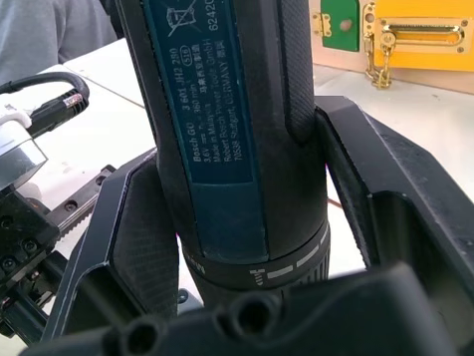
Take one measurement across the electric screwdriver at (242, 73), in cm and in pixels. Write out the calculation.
Real size ≈ 3.2 cm
Endpoints: (144, 98), (311, 57)
Size in the image = sqrt((311 - 144)^2 + (98 - 57)^2) = 172 px
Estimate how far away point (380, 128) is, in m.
0.071
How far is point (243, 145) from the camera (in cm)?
7.1
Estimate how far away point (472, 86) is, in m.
0.357
